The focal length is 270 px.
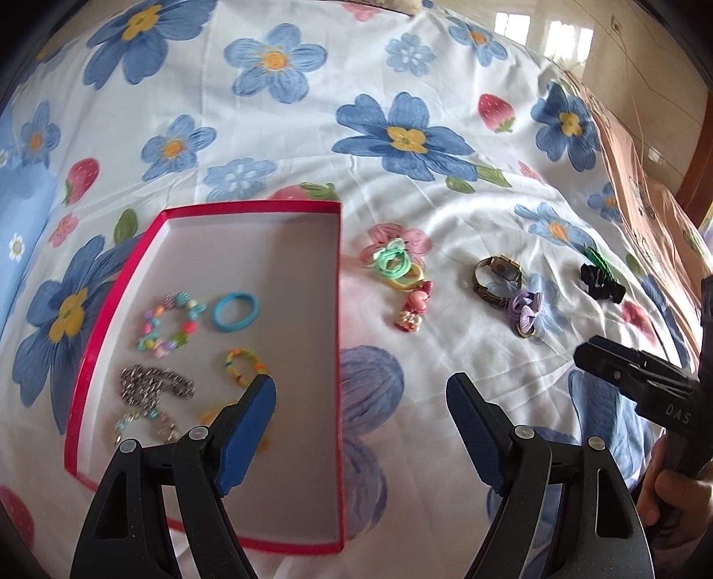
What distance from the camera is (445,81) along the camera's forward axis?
0.425 metres

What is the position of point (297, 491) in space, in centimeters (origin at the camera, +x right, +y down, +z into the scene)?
(-3.8, 11.4, 13.7)

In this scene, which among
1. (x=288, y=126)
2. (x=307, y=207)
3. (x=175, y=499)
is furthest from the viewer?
(x=288, y=126)

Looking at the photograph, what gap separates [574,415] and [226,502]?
272mm

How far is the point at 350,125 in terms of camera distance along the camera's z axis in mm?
433

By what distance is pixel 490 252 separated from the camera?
298 millimetres

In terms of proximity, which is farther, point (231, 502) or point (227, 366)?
point (227, 366)

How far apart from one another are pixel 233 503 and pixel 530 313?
0.290 m

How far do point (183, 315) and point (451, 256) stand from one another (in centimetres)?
27.4

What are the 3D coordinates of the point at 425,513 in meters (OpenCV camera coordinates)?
(0.041, 0.131, 0.133)

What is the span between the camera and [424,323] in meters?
0.231

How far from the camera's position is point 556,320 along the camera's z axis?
24.8 cm

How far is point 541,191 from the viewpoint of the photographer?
0.463 meters

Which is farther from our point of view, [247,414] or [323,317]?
[323,317]

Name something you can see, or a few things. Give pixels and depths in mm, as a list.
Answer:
- shallow red-rimmed cardboard tray (305,311): 214 mm

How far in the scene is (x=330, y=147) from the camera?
1.349ft

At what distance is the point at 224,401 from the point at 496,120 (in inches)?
28.94

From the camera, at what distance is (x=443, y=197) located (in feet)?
1.151
